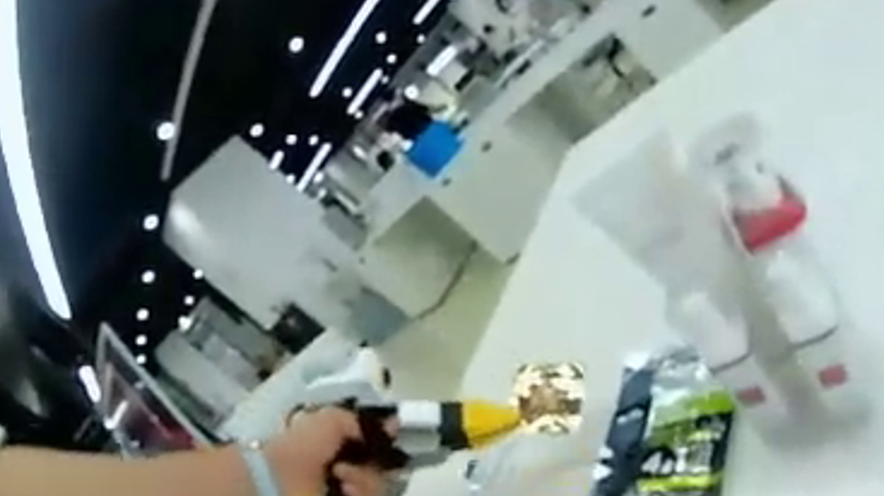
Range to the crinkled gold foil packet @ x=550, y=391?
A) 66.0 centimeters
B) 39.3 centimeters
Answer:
B)
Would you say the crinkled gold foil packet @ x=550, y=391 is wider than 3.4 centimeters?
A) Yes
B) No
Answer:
A)
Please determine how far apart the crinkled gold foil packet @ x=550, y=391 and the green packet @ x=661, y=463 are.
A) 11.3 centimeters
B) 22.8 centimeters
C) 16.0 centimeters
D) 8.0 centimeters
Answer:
A)
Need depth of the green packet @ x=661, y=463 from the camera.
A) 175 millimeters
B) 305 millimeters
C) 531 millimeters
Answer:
B)
